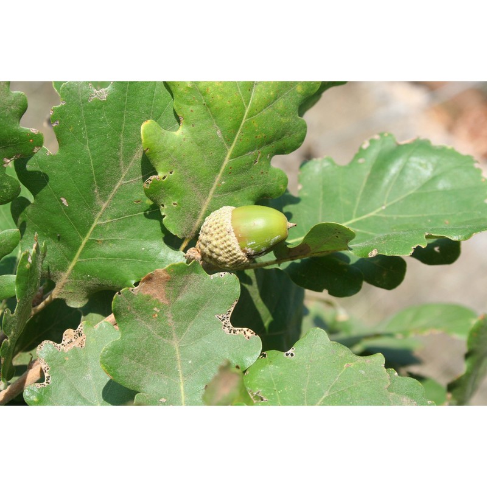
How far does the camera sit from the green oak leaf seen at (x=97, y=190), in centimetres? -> I'd say 23.0 cm.
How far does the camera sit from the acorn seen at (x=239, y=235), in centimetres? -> I'd say 22.4 cm.
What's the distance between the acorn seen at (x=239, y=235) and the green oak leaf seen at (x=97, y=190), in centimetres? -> Estimated: 4.2 cm.
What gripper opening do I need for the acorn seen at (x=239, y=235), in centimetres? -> Roughly 1.7 cm.
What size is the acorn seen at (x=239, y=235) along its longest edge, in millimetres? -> Somewhere around 29 mm.
